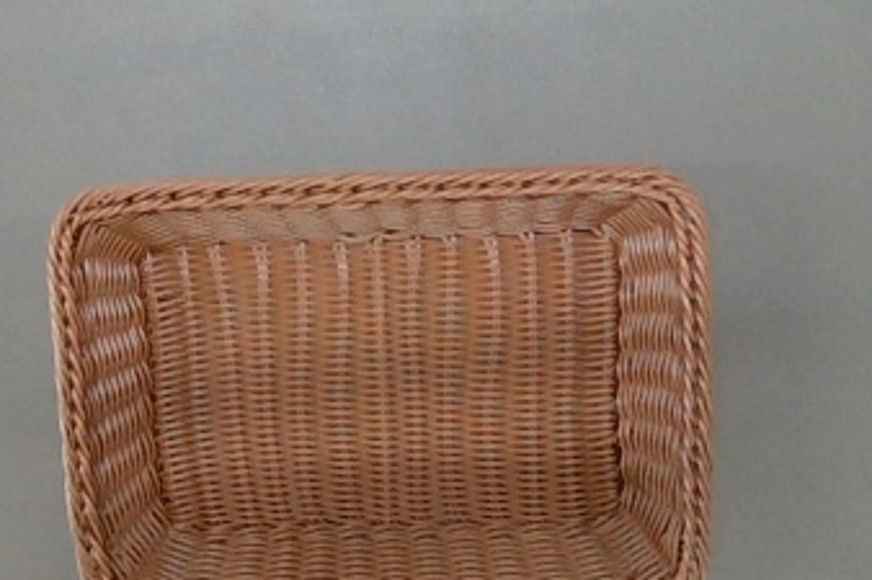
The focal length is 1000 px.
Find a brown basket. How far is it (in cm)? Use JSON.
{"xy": [365, 395], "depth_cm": 58.5}
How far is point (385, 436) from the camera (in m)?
0.588
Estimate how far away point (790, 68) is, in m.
0.551
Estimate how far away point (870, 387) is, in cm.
56.9
